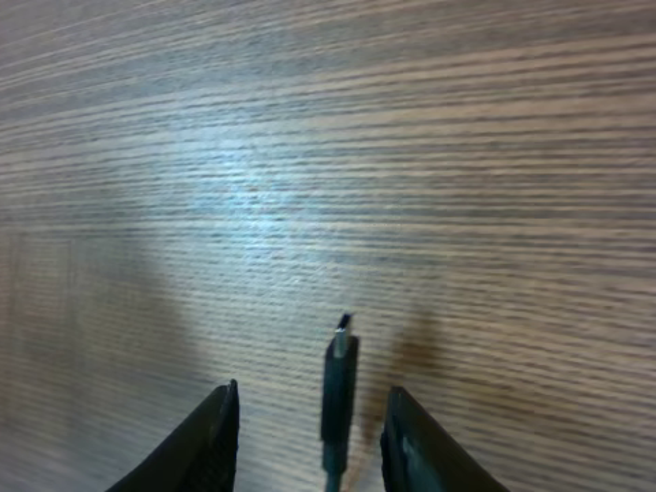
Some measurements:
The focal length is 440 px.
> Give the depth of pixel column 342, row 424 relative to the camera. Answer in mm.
106 mm
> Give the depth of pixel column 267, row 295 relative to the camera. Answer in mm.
131 mm
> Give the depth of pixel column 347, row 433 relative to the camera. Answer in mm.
108 mm
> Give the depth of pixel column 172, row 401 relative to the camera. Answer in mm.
144 mm
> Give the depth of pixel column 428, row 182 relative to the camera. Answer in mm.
113 mm
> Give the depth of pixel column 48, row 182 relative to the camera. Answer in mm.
170 mm
